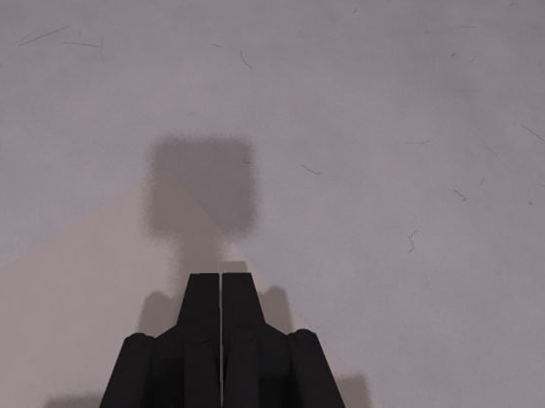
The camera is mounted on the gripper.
Along the gripper's pointing direction, pixel (368, 274) lies ahead of the fingertips by 2.8 centimetres.
Ignoring sideways offset, pixel (246, 199) is ahead of the fingertips along the approach axis by 4.8 centimetres.
Pointing the fingers straight at pixel (246, 199) calls for a shift of 1.1 centimetres to the right and 1.7 centimetres up.
The sideways correction needed to align the end effector with pixel (368, 274) is 5.9 centimetres to the right.
